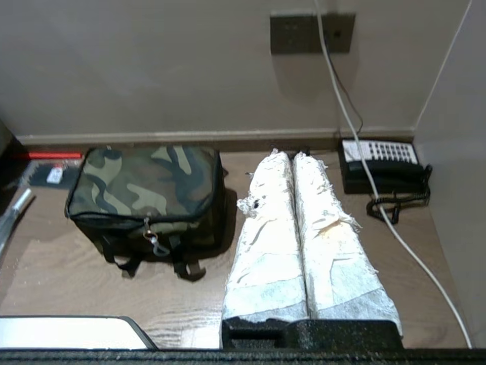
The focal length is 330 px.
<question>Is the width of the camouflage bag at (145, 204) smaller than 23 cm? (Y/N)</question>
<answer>N</answer>
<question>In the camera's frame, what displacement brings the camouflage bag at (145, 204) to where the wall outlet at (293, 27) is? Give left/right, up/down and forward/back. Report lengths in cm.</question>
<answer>right: 31.2 cm / up: 37.2 cm / back: 0.3 cm</answer>
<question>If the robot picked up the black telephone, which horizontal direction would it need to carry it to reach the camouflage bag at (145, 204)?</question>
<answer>left</answer>
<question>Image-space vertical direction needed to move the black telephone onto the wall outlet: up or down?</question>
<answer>up</answer>
